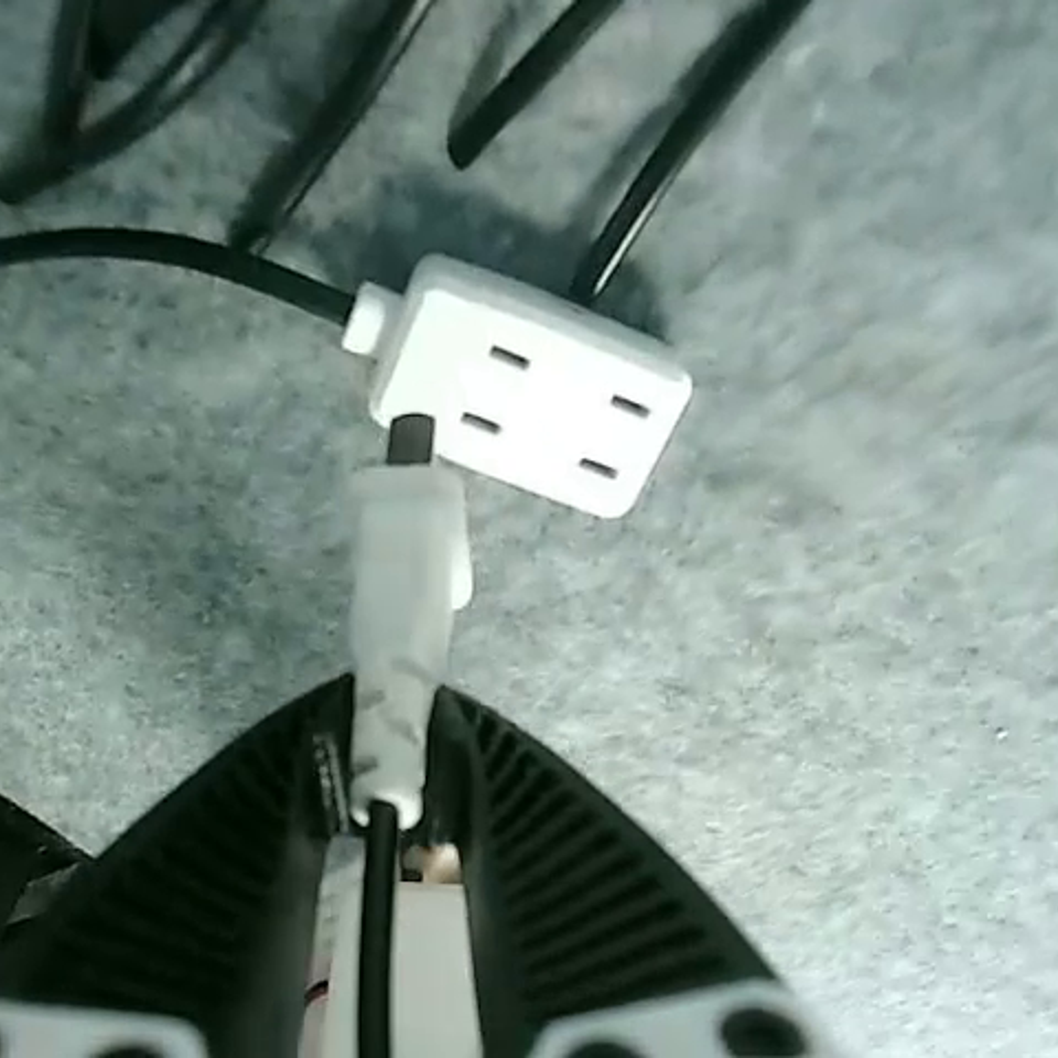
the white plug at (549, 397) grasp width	3.2cm
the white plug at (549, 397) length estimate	5.7cm
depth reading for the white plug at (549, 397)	16.5cm
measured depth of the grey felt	20.1cm
